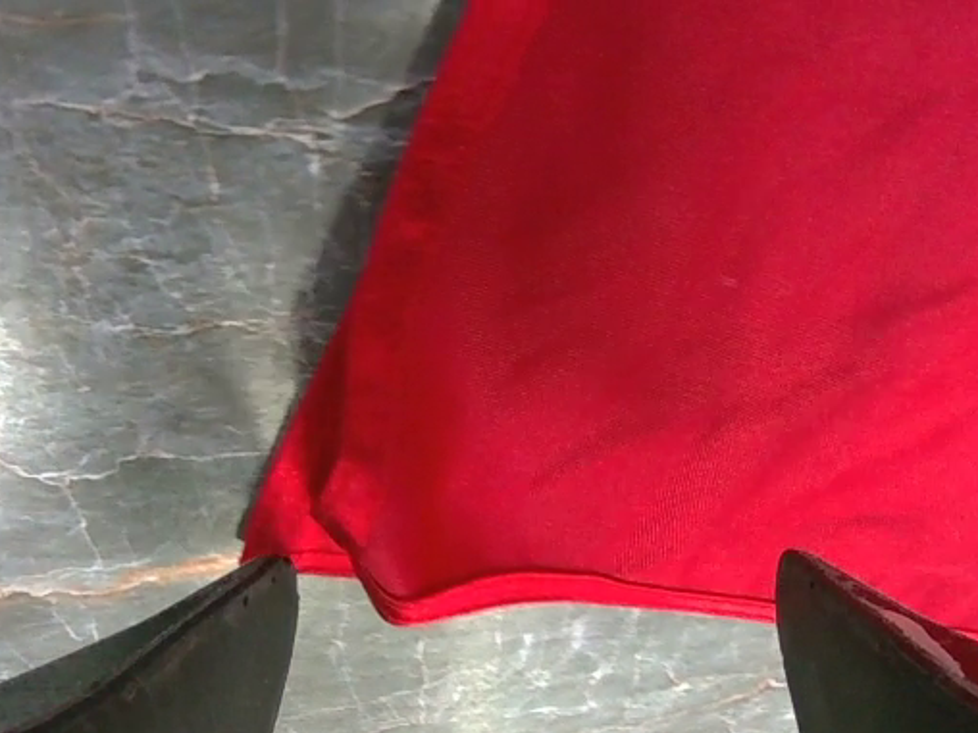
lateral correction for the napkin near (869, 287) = right
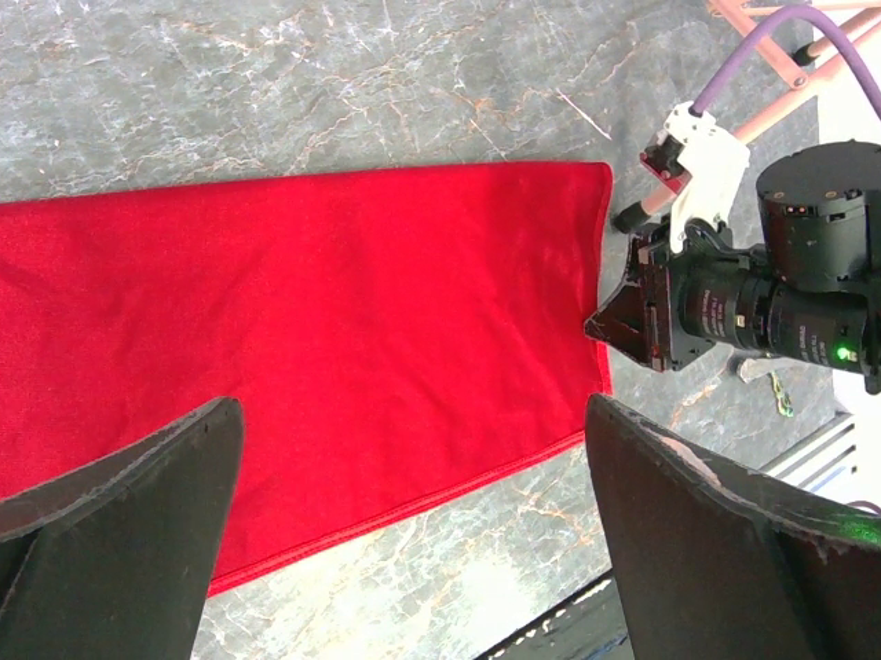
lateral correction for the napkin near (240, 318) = left
